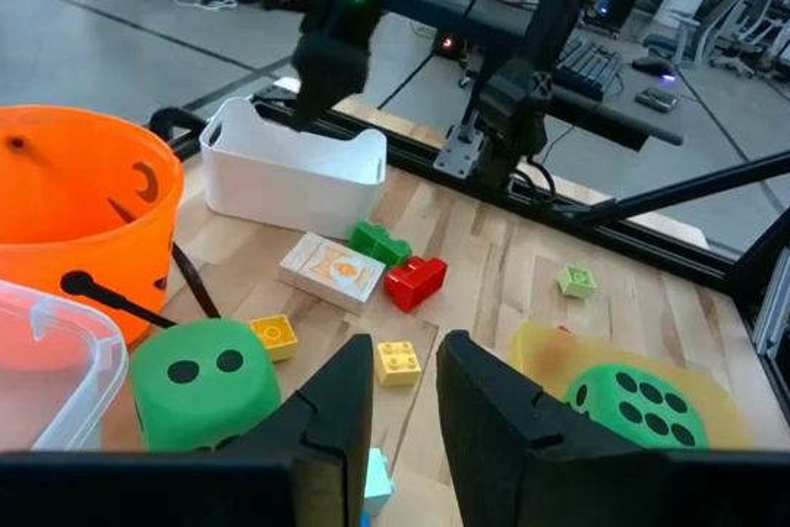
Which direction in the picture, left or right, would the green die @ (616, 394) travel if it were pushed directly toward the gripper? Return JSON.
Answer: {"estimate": "left"}
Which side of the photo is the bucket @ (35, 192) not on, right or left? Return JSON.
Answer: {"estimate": "right"}
